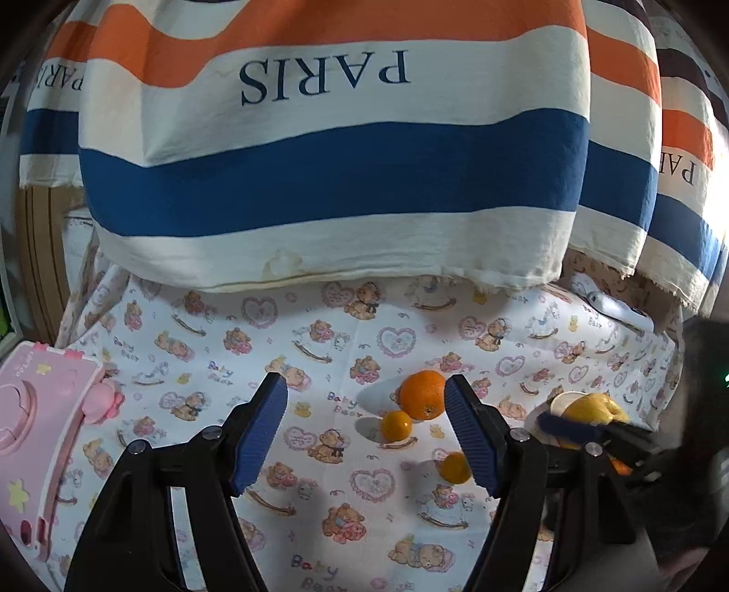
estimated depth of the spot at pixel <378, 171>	16.6 cm.
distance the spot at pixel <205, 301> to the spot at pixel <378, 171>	19.8 cm.
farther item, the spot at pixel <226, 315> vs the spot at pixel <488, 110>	The spot at pixel <226, 315>.
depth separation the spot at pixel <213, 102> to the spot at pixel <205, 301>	10.7 cm.
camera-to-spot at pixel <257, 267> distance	18.4 cm.
